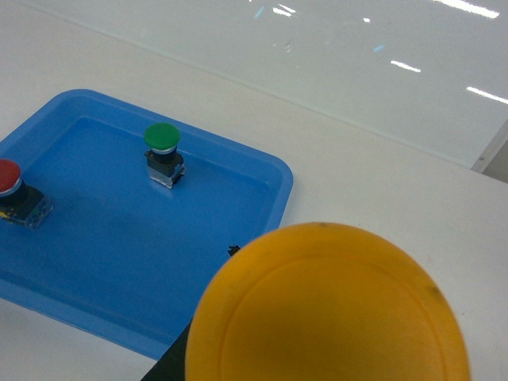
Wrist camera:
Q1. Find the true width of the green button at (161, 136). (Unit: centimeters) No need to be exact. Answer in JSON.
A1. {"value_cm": 4}

